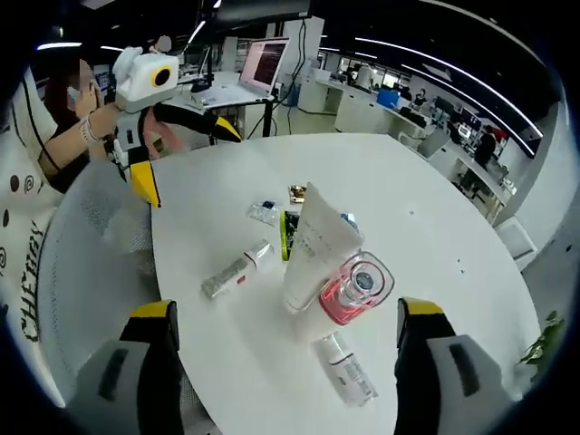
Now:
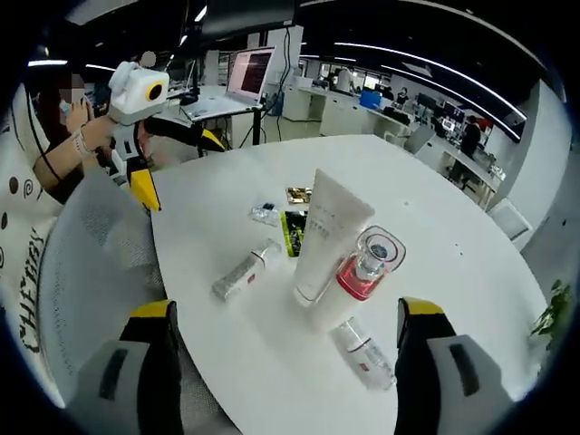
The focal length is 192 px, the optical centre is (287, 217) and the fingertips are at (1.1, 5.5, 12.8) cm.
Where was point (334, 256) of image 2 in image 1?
[320, 275]
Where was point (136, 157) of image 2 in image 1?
[138, 147]
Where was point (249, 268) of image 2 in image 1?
[240, 270]
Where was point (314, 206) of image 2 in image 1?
[304, 222]
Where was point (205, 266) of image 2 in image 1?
[198, 264]
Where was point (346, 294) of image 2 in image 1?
[327, 316]
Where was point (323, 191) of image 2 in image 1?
[312, 209]
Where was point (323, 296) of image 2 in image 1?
[309, 309]
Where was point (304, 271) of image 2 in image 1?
[291, 283]
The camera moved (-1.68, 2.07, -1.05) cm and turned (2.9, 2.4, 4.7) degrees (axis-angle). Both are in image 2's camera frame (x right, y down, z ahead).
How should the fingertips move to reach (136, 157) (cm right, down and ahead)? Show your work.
Match in image 1: (138, 147)
Lens distortion: too large to triangulate
Depth by eye ≈ 15.3 cm
Right of the camera ≈ -16.4 cm
Down from the camera ≈ -6.6 cm
From the fingertips = (right, down, depth) - fingertips = (-16.4, -6.6, 15.3) - (1.1, 5.5, 12.8) = (-17.5, -12.1, 2.5) cm
Between the fingers? no
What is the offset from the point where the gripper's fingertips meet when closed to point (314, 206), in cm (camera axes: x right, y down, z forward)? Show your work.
Match in image 1: (304, 222)
Lens distortion: small
With the camera's turn undone = (304, 222) rotated by (-2.9, -2.4, -4.7) degrees = (297, 231)
Shift in y = 231 - 206 = 25 px
Pixels from centre = 231 - 217 = 14 px
Depth = (focal length × move down - pixels from centre × move ahead) / shift = (192 × 2.07 - 14 × (-1.05)) / 25 = (397.44 - (-14.7)) / 25 = 412.14 / 25 = 16.5 cm
Right of the camera = (x - centre x) × depth / focal length = (314 - 287) × 16.5 / 192 = 2.3 cm
Down from the camera = (y - centre y) × depth / focal length = (206 - 217) × 16.5 / 192 = -0.9 cm
From the fingertips = (right, down, depth) - fingertips = (2.3, -0.9, 16.5) - (1.1, 5.5, 12.8) = (1.2, -6.4, 3.7) cm
Between the fingers? no
